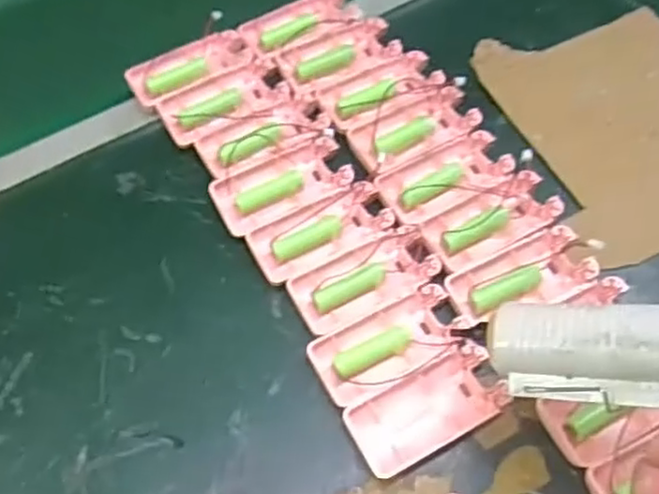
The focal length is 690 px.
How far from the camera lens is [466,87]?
1.763ft

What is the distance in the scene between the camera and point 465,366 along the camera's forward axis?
42.4 cm

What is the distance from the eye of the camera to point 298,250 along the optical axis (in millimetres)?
461

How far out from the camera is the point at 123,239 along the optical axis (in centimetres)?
47.8

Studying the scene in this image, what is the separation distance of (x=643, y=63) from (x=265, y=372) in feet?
1.247

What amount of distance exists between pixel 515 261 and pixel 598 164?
0.130 meters

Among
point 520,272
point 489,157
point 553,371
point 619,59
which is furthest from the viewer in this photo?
point 619,59

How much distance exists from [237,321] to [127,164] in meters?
0.153

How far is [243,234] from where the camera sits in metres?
0.464

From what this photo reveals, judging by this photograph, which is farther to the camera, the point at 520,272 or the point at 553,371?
the point at 520,272

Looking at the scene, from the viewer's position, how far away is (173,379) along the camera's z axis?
0.428 m

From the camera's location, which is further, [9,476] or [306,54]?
[306,54]

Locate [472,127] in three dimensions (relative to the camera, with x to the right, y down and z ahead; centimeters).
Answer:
(10.6, -8.9, 51.3)

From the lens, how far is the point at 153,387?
42.5 centimetres

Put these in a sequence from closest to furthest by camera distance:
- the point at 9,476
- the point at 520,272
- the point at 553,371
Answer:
the point at 553,371 → the point at 9,476 → the point at 520,272

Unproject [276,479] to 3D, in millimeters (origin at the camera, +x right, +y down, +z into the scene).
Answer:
(-31, 133, 399)

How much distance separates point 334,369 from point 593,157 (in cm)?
26.5

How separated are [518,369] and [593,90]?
289 millimetres

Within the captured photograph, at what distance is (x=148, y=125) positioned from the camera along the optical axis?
0.521 m

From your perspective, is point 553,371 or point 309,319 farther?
point 309,319

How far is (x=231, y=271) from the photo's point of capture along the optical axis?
46.2 cm

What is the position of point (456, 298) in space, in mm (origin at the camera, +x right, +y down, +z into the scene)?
(81, 33, 442)

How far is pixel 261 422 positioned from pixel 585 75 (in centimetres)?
36.7
